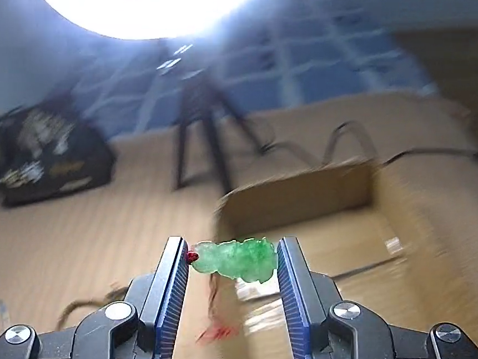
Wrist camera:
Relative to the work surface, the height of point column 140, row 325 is 216 millimetres.
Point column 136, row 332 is 214 millimetres above the work surface.
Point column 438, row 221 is 0 millimetres above the work surface.
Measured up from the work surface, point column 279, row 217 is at 21 millimetres.
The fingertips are 180 millimetres off the work surface.
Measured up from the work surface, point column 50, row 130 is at 108 millimetres.
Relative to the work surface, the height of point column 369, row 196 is 20 millimetres.
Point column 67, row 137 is 90 millimetres above the work surface.
